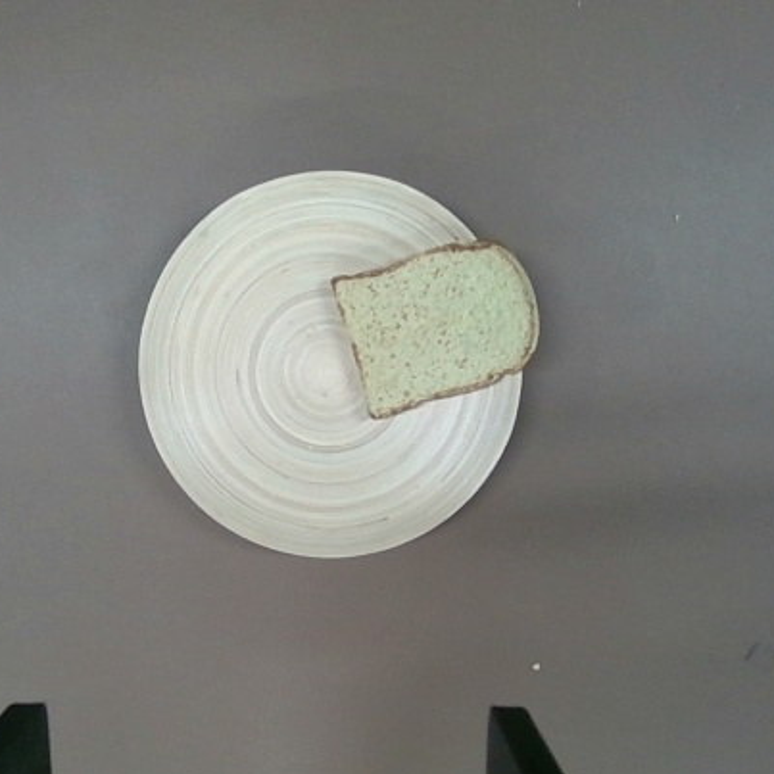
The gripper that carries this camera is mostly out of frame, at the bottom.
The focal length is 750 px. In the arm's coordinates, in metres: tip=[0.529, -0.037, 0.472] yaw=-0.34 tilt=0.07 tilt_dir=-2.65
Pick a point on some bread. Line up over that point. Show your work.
Bread: at (444, 321)
Spot straight below the gripper: (328, 468)
Gap right in the picture ≈ 0.091 m
Gap up in the picture ≈ 0.116 m
Picture right, in the arm's axes = (cos(yaw), sin(yaw)) = (cos(-0.34), sin(-0.34)) = (0.943, -0.333)
Picture up, in the arm's axes = (-sin(yaw), cos(yaw)) = (0.333, 0.943)
Move = gap right × picture right + gap up × picture up = 0.091 × (0.943, -0.333) + 0.116 × (0.333, 0.943) = (0.124, 0.079) m
Target = tip + move = (0.529, -0.037) + (0.124, 0.079) = (0.653, 0.042) m
Distance to move = √(0.124² + 0.079²) = 0.147 m
Lined up before moving (within 0.02 m)? 0.147 ≥ 0.02, so no
